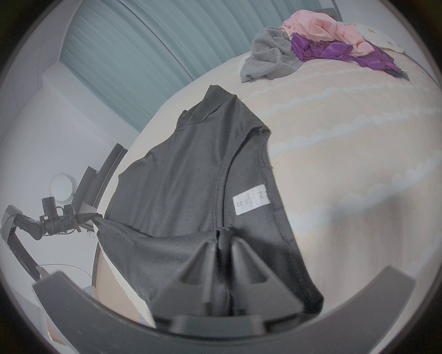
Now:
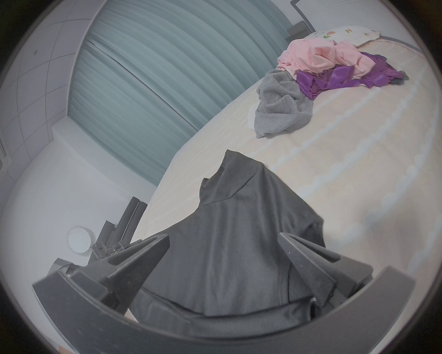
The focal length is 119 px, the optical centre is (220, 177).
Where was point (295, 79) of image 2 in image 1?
[290, 39]
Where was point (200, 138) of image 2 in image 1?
[193, 85]
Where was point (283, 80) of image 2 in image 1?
[277, 36]
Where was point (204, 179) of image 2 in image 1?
[184, 111]
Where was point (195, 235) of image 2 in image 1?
[164, 154]
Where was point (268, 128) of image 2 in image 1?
[250, 71]
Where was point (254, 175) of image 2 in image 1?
[225, 102]
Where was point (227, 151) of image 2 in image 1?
[210, 86]
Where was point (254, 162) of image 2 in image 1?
[229, 94]
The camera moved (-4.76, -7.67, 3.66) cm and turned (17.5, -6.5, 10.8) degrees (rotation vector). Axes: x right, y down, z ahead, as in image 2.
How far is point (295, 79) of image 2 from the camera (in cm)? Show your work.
In image 1: (290, 39)
Lens distortion: too large to triangulate
Depth by eye ≈ 22.1 cm
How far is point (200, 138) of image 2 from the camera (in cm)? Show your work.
In image 1: (193, 85)
Lens distortion: too large to triangulate
Depth by eye ≈ 87.1 cm
